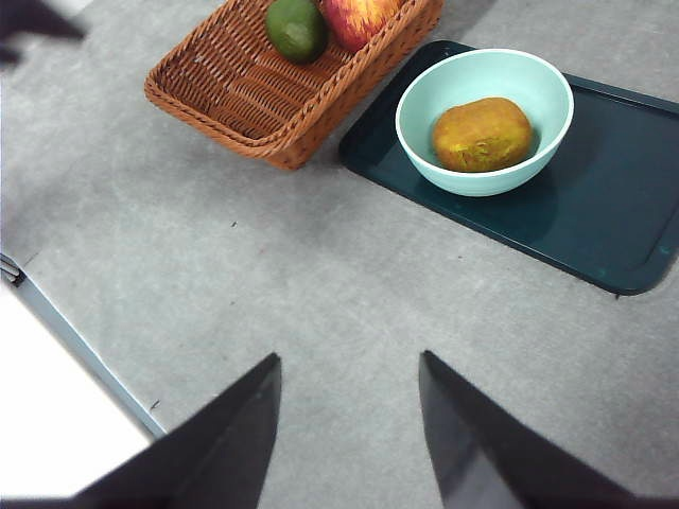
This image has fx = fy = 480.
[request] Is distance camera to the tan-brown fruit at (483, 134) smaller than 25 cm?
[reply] nope
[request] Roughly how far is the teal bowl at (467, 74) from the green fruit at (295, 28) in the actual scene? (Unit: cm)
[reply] Approximately 17.6 cm.
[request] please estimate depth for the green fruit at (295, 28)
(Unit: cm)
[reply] I'd estimate 45.1 cm.
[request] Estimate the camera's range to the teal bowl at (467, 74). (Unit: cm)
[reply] Roughly 37.6 cm from the viewpoint.
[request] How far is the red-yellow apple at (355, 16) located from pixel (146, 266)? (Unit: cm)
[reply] 28.6 cm or so.
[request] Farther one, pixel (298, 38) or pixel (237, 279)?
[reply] Pixel (298, 38).
